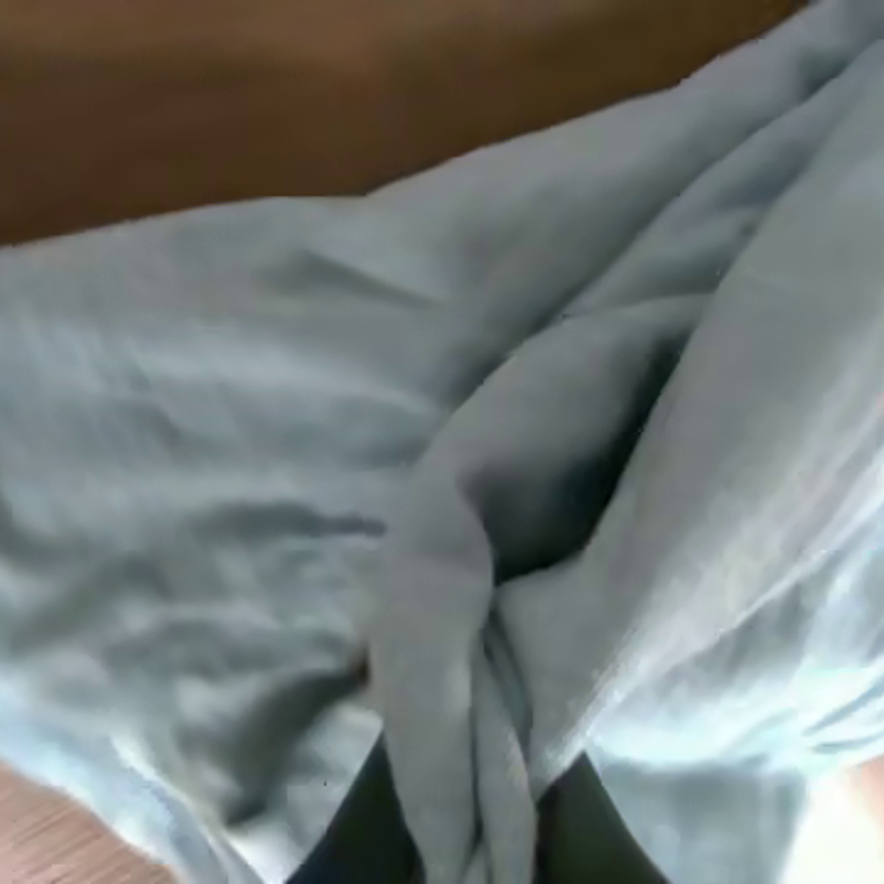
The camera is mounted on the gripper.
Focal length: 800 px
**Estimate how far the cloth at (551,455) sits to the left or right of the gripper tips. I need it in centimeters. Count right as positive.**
1.1

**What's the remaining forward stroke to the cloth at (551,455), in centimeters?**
4.8

